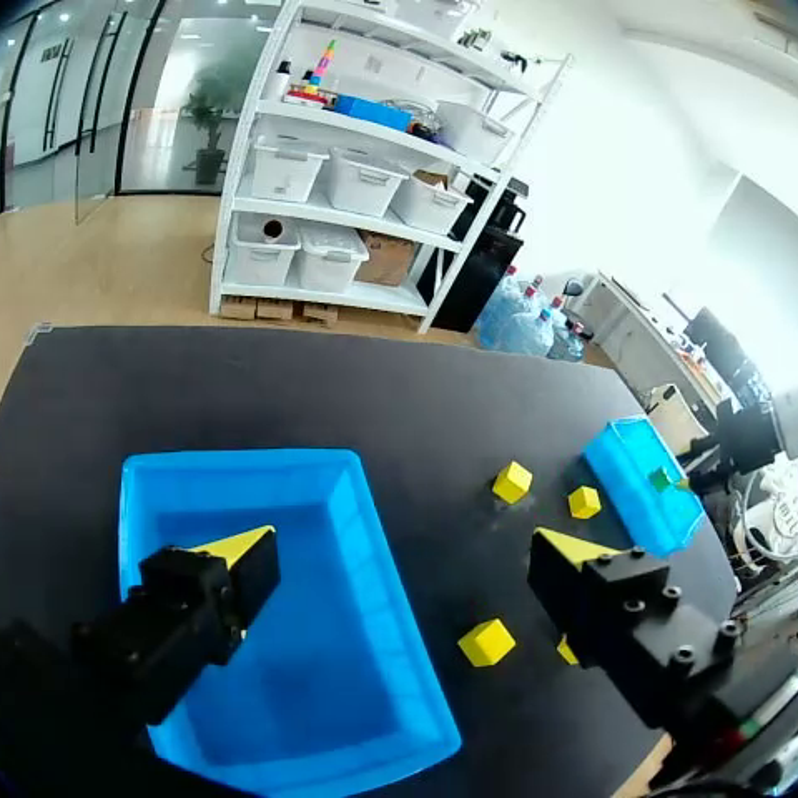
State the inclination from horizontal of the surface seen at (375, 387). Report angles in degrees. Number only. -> 0
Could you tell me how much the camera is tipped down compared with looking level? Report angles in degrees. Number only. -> 41
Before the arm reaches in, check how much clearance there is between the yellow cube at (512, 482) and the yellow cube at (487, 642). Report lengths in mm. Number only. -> 149
